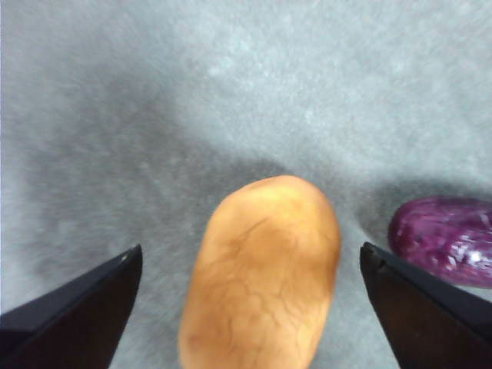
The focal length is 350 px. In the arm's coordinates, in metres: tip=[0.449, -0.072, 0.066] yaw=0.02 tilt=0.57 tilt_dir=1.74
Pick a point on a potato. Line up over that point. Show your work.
Potato: pixel (261, 277)
Spot straight below the gripper: (251, 255)
Gap right in the image ≈ 0.004 m
Gap up in the image ≈ -0.007 m
Image right, in the arm's axes = (cos(yaw), sin(yaw)) = (cos(0.02), sin(0.02)) = (1.000, 0.020)
Image up, in the arm's axes = (-sin(yaw), cos(yaw)) = (-0.020, 1.000)
Move = gap right × image right + gap up × image up = 0.004 × (1.000, 0.020) + (-0.007) × (-0.020, 1.000) = (0.004, -0.007) m
New position = tip + move = (0.449, -0.072) + (0.004, -0.007) = (0.453, -0.079) m
Distance to move = √(0.004² + (-0.007)²) = 0.008 m
Lined up to begin with (within 0.02 m)? 0.008 < 0.02, so yes
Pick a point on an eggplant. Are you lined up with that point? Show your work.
Eggplant: pixel (444, 239)
Spot straight below the gripper: (251, 255)
Gap right in the image ≈ 0.078 m
Gap up in the image ≈ 0.006 m
Image right, in the arm's axes = (cos(yaw), sin(yaw)) = (cos(0.02), sin(0.02)) = (1.000, 0.020)
Image up, in the arm's axes = (-sin(yaw), cos(yaw)) = (-0.020, 1.000)
Move = gap right × image right + gap up × image up = 0.078 × (1.000, 0.020) + 0.006 × (-0.020, 1.000) = (0.078, 0.008) m
New position = tip + move = (0.449, -0.072) + (0.078, 0.008) = (0.527, -0.064) m
Distance to move = √(0.078² + 0.008²) = 0.078 m
Lined up (within 0.02 m)? 0.078 ≥ 0.02, so no
